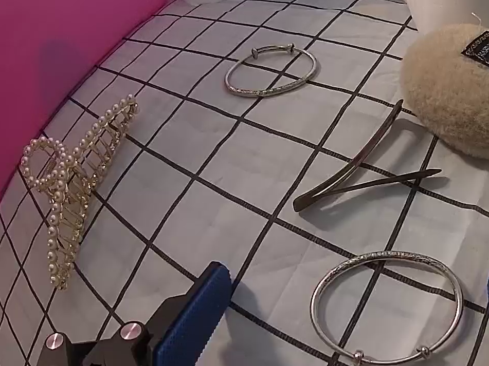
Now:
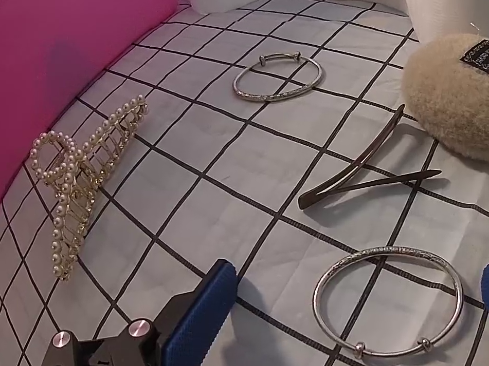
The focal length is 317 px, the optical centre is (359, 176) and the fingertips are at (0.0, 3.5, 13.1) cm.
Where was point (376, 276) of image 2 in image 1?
[375, 280]
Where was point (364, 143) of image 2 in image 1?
[361, 141]
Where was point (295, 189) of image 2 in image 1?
[290, 189]
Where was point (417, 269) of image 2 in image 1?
[416, 273]
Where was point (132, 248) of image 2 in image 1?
[128, 253]
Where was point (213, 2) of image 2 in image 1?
out of view
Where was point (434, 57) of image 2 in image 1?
[434, 49]
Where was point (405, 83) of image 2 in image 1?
[404, 77]
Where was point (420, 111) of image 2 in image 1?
[419, 107]
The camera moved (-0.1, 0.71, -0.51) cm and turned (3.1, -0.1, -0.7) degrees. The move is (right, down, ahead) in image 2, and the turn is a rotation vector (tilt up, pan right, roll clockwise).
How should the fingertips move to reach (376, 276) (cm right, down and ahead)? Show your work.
In image 1: (375, 280)
Lens distortion: small
With the camera's turn undone = (375, 280) rotated by (-3.1, 0.1, 0.7) degrees = (374, 300)
Disparity in y = 300 - 276 = 24 px
Pixels from centre = 300 - 176 = 124 px
Depth = (focal length · move down - pixels from centre · move ahead) / disparity = (317 · 0.71 - 124 · (-0.51)) / 24 = (225.07 - (-63.24)) / 24 = 288.31 / 24 = 12.0 cm
Right of the camera = (x - centre x) · depth / focal length = (376 - 359) · 12.0 / 317 = 0.6 cm
Down from the camera = (y - centre y) · depth / focal length = (276 - 176) · 12.0 / 317 = 3.8 cm
Offset = (right, down, depth) - fingertips = (0.6, 3.8, 12.0) - (0.0, 3.5, 13.1) = (0.6, 0.3, -1.1) cm
Would the fingertips close on that exact spot? yes
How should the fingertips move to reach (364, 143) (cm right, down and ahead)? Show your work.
In image 1: (361, 141)
Lens distortion: small
With the camera's turn undone = (361, 141) rotated by (-3.1, 0.1, 0.7) degrees = (362, 158)
Disparity in y = 158 - 143 = 15 px
Pixels from centre = 158 - 176 = -18 px
Depth = (focal length · move down - pixels from centre · move ahead) / disparity = (317 · 0.71 - (-18) · (-0.51)) / 15 = (225.07 - 9.18) / 15 = 215.89 / 15 = 14.4 cm
Right of the camera = (x - centre x) · depth / focal length = (364 - 359) · 14.4 / 317 = 0.2 cm
Down from the camera = (y - centre y) · depth / focal length = (143 - 176) · 14.4 / 317 = -1.5 cm
Offset = (right, down, depth) - fingertips = (0.2, -1.5, 14.4) - (0.0, 3.5, 13.1) = (0.2, -5.0, 1.3) cm
Would the fingertips close on that exact spot? no
